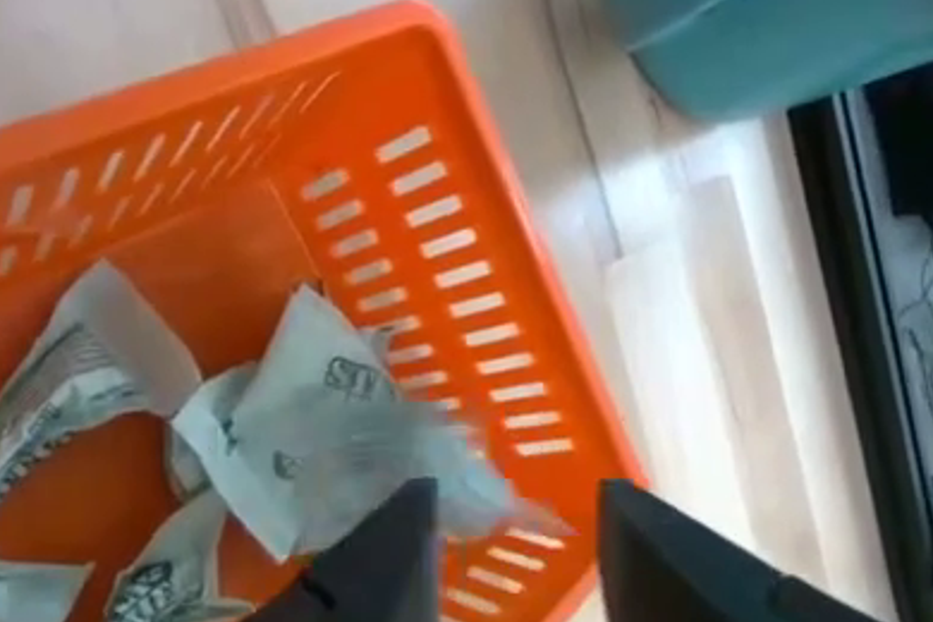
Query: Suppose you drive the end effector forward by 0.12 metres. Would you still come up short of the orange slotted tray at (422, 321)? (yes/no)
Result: no
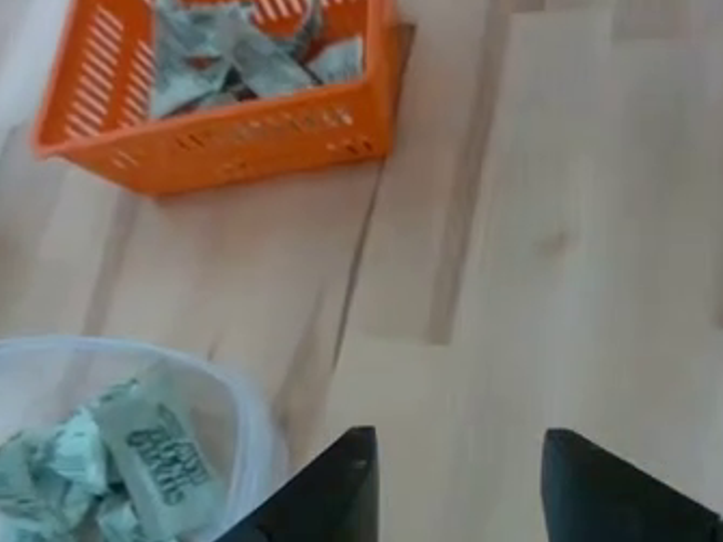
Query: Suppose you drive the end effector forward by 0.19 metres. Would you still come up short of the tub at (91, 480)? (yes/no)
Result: no
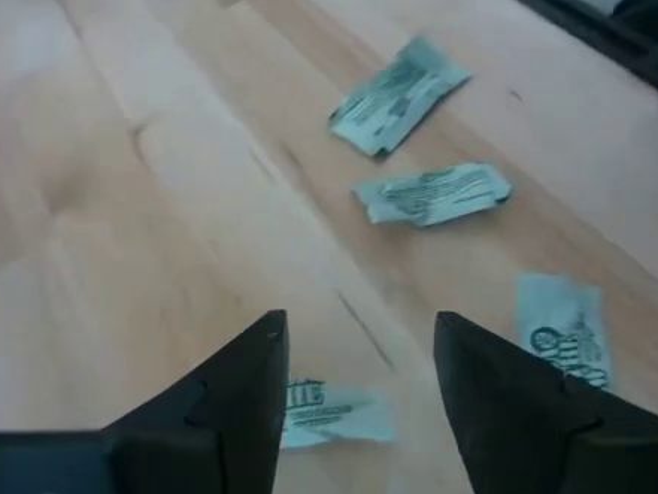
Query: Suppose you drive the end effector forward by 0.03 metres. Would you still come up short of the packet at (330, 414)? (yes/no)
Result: no
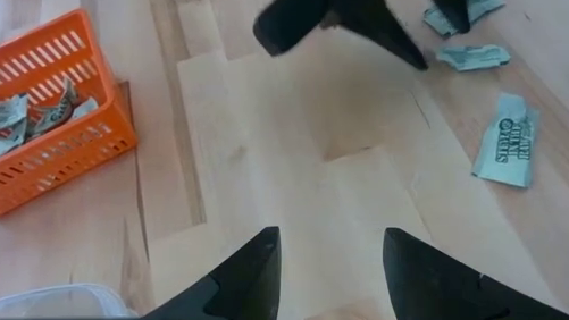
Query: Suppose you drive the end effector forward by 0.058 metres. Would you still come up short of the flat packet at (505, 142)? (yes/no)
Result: yes
